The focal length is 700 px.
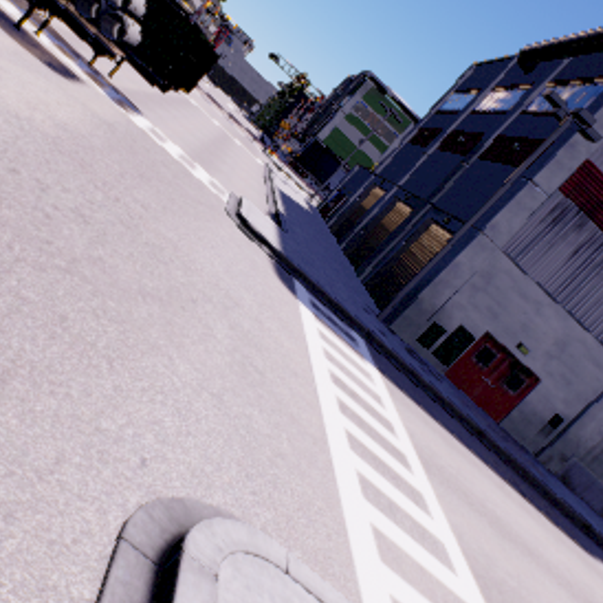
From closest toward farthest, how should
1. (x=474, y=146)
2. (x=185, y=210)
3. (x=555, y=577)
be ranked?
1. (x=555, y=577)
2. (x=185, y=210)
3. (x=474, y=146)

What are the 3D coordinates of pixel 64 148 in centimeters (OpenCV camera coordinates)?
(-450, -293, 1284)

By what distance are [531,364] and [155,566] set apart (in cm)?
2475

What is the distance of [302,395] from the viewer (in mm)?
11868

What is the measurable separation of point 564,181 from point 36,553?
24872 mm

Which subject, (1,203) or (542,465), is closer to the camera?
(1,203)

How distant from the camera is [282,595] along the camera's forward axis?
19.1ft

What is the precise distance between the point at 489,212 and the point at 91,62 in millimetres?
15704

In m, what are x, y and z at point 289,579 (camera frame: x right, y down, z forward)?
(-0.12, 2.29, 6.10)

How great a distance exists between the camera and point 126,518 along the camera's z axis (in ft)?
18.0

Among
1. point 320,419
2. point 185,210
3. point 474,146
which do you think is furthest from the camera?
point 474,146

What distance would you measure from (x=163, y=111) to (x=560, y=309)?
19.2 m

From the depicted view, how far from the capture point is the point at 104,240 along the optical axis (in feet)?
33.9

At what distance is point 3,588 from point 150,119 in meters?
23.7

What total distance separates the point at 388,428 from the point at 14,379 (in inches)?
397

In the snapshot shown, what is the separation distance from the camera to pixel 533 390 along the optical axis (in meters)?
28.2

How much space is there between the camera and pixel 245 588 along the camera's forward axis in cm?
547

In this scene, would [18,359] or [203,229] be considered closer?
[18,359]

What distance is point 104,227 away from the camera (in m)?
10.8

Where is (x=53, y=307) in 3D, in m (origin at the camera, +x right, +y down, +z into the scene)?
(-2.63, 0.03, 7.31)

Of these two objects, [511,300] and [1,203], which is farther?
[511,300]

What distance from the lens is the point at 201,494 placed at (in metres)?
6.67

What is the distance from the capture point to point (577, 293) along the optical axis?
2725 centimetres
